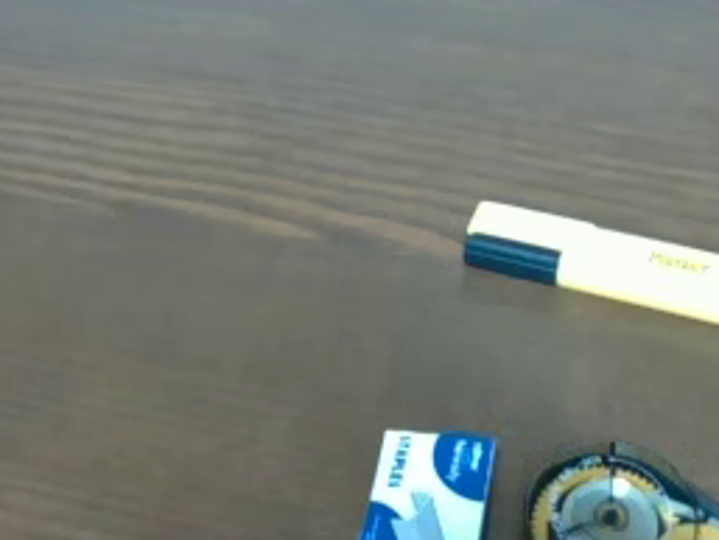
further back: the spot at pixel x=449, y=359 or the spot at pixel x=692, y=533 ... The spot at pixel x=449, y=359
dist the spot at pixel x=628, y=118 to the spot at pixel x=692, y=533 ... 20.4cm
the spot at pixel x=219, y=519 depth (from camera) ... 25.3cm
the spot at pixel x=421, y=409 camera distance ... 27.4cm
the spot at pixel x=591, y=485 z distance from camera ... 23.8cm
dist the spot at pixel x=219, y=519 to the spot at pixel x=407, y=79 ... 22.0cm
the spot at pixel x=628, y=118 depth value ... 37.5cm
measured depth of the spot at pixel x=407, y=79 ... 40.2cm
